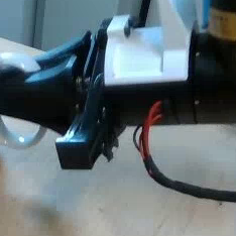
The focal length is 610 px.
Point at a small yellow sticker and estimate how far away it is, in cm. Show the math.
Position in the image: (224, 23)
Edge pixels: (222, 38), (227, 11)
Size in pixels = sqrt((227 - 222)**2 + (38 - 11)**2) = 27 px
True size ~ 1.5 cm
Depth = focal length * true size / size in pixels = 610 * 1.5 / 27 = 33.9 cm
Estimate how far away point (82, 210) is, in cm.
44.7
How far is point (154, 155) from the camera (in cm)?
51.3
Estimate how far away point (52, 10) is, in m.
1.324
